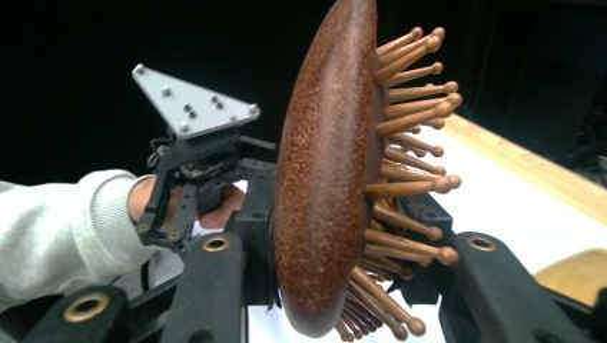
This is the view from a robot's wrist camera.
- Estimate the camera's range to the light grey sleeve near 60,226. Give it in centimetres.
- 31.1 cm.
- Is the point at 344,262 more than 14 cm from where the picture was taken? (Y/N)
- N.
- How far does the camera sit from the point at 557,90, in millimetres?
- 1242 mm.
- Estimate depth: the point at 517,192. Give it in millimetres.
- 416 mm.
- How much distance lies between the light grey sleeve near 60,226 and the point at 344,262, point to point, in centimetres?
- 35.8 cm.
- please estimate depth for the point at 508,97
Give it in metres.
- 1.347 m.
